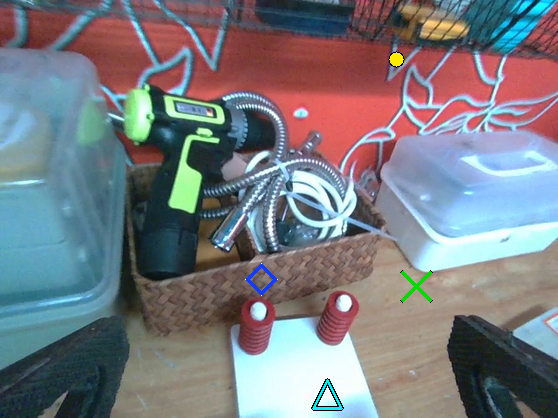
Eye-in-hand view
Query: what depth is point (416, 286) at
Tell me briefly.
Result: The depth is 435 mm.
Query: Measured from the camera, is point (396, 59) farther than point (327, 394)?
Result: Yes
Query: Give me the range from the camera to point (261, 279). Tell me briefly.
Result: Looks like 329 mm.
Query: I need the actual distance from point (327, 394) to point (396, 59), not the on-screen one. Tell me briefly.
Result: Estimated: 409 mm.
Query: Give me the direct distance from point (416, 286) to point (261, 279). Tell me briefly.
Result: They're about 220 mm apart.
